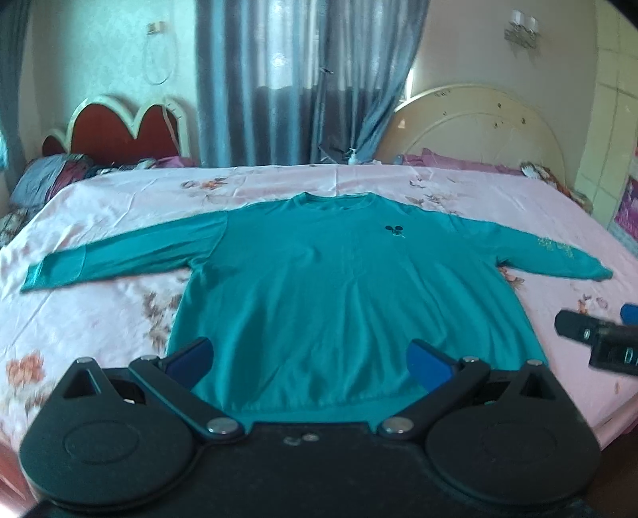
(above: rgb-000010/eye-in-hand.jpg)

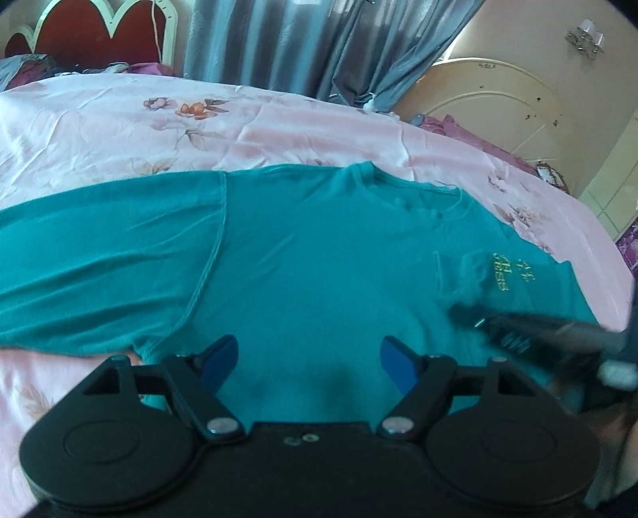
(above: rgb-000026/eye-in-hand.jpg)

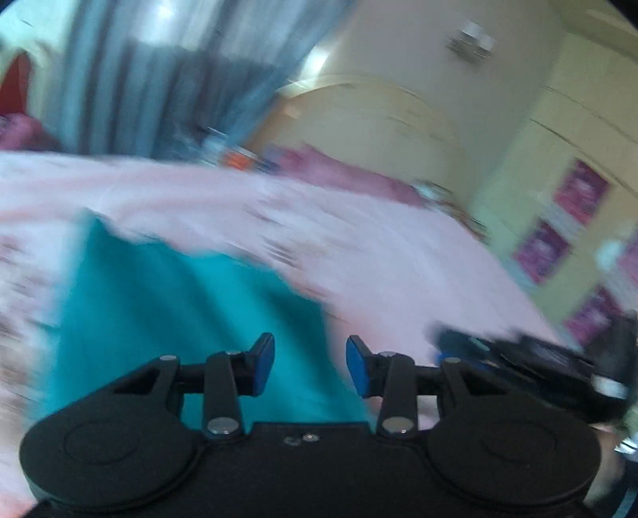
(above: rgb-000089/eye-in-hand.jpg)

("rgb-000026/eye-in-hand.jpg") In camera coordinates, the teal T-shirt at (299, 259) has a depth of 9.1 inches.
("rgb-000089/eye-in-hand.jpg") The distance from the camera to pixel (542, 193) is 70.5 inches.
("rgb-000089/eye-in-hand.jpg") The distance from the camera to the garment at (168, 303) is 9.7 inches.
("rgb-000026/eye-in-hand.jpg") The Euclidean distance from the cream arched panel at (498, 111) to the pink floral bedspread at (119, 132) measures 75.4 inches.
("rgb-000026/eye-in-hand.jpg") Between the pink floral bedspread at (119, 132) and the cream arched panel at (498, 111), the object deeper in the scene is the cream arched panel.
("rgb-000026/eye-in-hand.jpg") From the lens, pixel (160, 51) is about 41.4 inches away.
